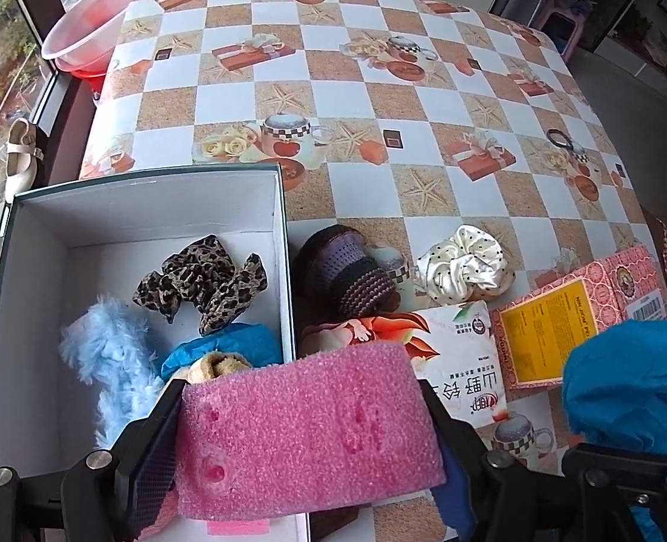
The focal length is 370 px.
The depth of the spot at <409, 342> is 24 cm.
Measured from the camera, the farther of the spot at <315, 296> and the spot at <317, 97> is the spot at <317, 97>.
The estimated depth of the spot at <164, 138> from the camera is 33 cm.
